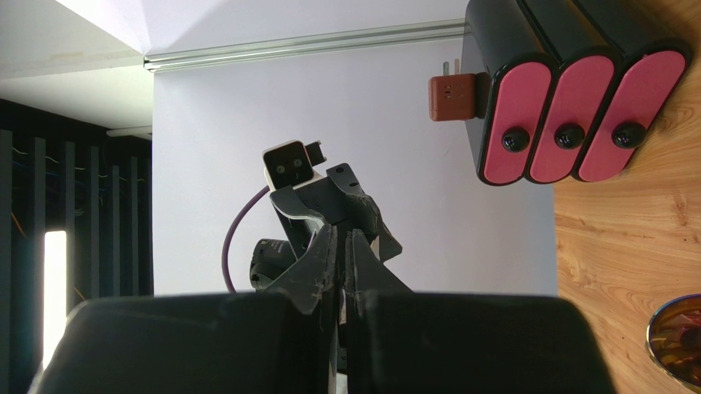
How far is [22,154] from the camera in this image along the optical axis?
5.746 ft

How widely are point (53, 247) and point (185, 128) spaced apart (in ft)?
4.53

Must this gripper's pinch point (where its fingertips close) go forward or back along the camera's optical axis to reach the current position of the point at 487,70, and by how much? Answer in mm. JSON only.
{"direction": "forward", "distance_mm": 250}

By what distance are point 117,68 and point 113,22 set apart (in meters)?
0.41

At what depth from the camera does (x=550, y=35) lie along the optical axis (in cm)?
39.4

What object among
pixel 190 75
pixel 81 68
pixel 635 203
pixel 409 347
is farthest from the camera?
pixel 81 68

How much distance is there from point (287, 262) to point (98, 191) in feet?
7.35

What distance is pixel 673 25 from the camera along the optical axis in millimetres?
365

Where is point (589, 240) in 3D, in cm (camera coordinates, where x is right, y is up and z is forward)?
(38.3, -7.0, 55.1)

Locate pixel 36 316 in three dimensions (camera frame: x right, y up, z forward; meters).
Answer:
(-1.550, -0.605, 1.751)

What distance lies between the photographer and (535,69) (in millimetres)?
361

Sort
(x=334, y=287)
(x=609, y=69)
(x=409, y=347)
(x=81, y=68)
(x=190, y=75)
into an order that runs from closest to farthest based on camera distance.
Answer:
(x=409, y=347)
(x=334, y=287)
(x=609, y=69)
(x=190, y=75)
(x=81, y=68)

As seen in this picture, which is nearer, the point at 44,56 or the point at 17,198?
the point at 44,56

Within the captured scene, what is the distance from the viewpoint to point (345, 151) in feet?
2.73

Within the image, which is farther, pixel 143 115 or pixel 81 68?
pixel 143 115

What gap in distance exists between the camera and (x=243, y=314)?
3.3 cm

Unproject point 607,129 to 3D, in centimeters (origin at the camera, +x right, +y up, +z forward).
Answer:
(29.9, 7.6, 40.0)

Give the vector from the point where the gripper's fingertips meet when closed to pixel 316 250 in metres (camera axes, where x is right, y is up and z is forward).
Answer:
(-0.009, -0.001, -0.033)

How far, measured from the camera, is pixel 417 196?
802 mm

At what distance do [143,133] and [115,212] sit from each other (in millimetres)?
527

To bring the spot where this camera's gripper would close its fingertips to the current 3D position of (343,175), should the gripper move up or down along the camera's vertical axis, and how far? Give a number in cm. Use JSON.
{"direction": "up", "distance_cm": 3.5}

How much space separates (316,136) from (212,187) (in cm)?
29.0

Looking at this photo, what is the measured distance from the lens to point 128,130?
6.679 feet

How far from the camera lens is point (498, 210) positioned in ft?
2.50

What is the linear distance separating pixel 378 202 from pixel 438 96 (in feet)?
1.27

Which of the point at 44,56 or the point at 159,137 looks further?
the point at 44,56

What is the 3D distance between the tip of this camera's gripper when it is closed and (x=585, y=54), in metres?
0.35
